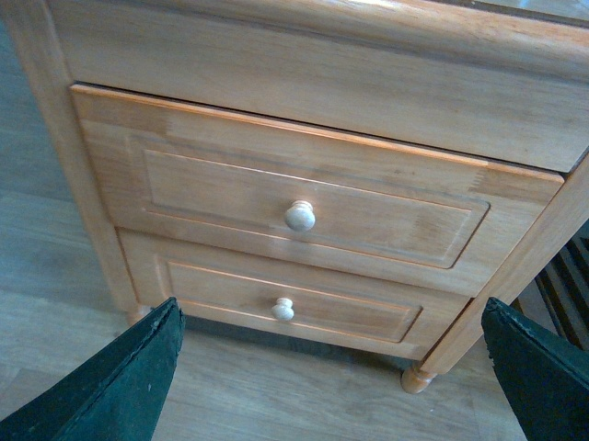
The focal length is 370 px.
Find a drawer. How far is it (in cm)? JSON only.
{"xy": [230, 287], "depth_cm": 40.2}
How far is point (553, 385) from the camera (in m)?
0.07
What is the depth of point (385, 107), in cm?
23.4
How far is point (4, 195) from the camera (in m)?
0.74
